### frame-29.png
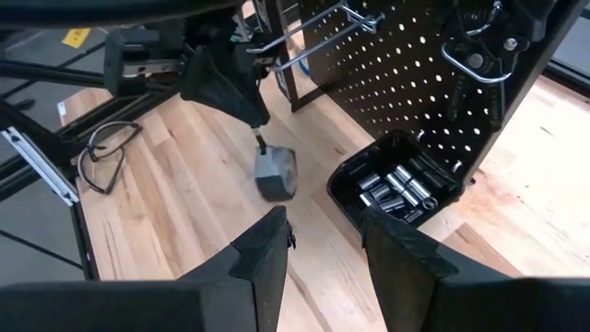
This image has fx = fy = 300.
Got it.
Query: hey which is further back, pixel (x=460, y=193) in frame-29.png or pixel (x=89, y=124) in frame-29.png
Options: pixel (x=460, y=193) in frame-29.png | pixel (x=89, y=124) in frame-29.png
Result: pixel (x=89, y=124) in frame-29.png
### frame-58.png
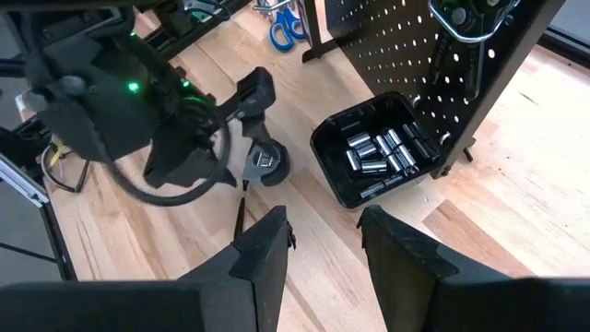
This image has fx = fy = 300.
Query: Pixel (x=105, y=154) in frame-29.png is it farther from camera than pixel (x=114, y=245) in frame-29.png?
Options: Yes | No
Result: Yes
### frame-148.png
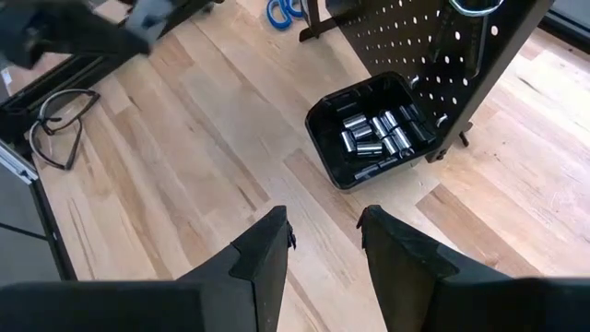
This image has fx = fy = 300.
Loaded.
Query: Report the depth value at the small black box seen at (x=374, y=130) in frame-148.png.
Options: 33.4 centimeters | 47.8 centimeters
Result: 33.4 centimeters
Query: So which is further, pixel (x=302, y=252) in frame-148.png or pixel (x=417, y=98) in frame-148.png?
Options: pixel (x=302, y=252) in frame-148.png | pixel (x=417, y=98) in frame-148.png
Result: pixel (x=302, y=252) in frame-148.png
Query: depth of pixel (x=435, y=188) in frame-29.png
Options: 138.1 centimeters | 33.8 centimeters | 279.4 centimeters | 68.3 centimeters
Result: 33.8 centimeters
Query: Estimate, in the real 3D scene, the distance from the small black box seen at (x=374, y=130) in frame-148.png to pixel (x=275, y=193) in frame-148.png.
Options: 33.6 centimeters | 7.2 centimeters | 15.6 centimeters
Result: 15.6 centimeters
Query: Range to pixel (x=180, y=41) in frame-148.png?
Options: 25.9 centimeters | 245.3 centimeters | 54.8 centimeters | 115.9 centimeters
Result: 54.8 centimeters
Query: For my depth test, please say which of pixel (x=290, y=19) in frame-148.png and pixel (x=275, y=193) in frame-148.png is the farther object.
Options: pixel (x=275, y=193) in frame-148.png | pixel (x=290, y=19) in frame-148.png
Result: pixel (x=290, y=19) in frame-148.png
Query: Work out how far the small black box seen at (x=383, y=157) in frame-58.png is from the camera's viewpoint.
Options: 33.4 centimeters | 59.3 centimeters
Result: 33.4 centimeters
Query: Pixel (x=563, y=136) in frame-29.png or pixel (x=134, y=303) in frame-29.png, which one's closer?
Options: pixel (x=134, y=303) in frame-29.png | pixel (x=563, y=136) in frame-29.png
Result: pixel (x=134, y=303) in frame-29.png
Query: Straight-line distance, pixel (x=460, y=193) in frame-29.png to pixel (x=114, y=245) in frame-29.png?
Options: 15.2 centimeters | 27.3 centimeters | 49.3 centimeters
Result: 49.3 centimeters
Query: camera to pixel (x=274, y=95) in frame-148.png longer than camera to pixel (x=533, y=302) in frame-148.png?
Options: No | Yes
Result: Yes
